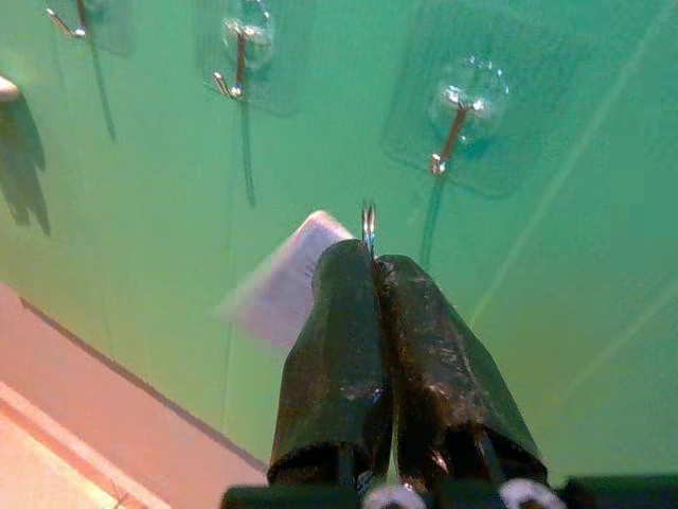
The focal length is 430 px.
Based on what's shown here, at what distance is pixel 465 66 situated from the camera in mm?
134

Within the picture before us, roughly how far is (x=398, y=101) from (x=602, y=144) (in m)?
0.065

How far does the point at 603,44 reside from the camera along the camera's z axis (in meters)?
0.115

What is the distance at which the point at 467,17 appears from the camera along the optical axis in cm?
12.7

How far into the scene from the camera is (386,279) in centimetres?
8.0

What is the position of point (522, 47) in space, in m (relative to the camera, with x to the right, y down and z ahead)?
(0.054, -0.059, 0.124)

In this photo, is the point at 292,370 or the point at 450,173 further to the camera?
the point at 450,173

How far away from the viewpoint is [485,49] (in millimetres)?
129

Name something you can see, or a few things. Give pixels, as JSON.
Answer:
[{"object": "key ring", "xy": [368, 225]}]

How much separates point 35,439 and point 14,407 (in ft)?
0.230

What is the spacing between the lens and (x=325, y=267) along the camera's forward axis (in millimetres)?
85

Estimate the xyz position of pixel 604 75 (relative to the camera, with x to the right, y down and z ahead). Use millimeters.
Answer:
(73, -48, 118)

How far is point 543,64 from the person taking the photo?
0.123m

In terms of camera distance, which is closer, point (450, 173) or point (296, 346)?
point (296, 346)

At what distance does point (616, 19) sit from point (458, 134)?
5.1 centimetres

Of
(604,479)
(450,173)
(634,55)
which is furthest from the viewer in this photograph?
(450,173)

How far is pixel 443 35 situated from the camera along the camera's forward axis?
13.3cm

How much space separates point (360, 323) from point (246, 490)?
2.7 centimetres
